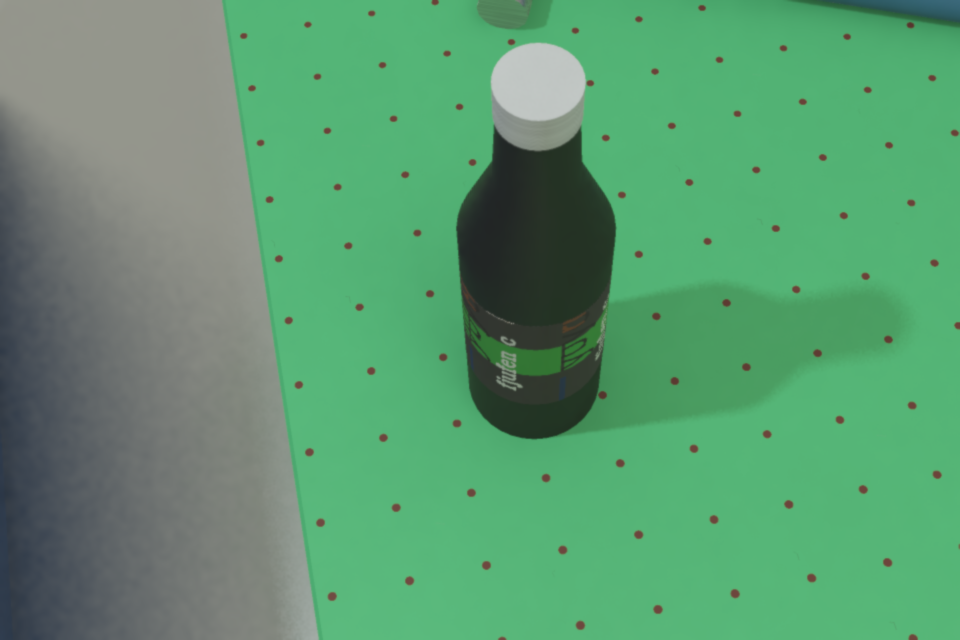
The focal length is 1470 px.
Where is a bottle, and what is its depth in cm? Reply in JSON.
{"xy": [535, 253], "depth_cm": 52.3}
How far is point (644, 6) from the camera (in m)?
0.768
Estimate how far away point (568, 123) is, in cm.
46.9
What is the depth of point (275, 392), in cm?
135.7
